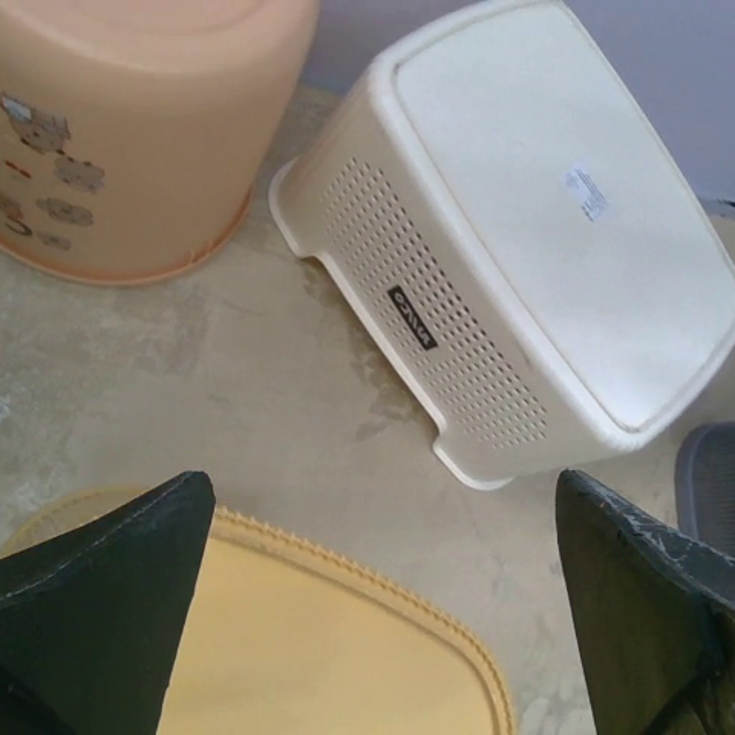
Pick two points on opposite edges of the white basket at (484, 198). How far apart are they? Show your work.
Actual span ≈ 32.5 cm
Edges: (380, 56), (650, 439)
Span in pixels = √((650 - 380)² + (439 - 56)²) = 469 px
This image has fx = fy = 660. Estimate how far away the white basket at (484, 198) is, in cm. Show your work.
Distance from the camera = focal length · actual span / span in pixels = 660 · 32.5 / 469 = 45.7 cm
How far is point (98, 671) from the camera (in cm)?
9.3
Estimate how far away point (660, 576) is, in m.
0.088
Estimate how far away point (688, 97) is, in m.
0.708
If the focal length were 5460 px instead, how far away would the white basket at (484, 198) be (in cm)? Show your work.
Distance from the camera = focal length · actual span / span in pixels = 5460 · 32.5 / 469 = 378.4 cm
